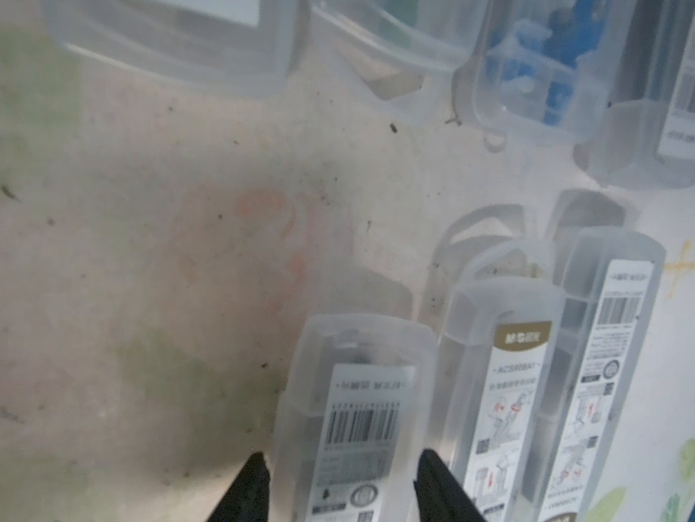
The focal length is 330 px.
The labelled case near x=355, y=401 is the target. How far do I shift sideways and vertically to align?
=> Needs 0.5cm right and 2.3cm up to point at the labelled case near x=355, y=401.
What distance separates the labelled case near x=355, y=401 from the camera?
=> Approximately 8.5cm.
